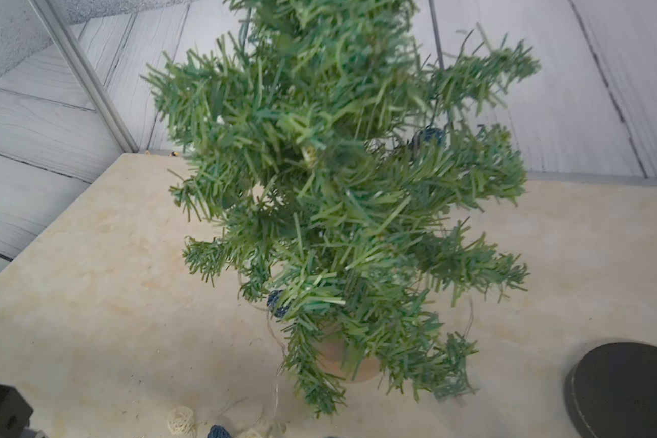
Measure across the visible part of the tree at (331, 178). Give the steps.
Real span ≈ 20.7 cm
Opposite edges: (187, 178), (524, 178)
Span in the image = 524 - 187 = 337 px
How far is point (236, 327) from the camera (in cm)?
44.2
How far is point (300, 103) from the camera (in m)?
0.144
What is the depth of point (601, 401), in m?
0.291
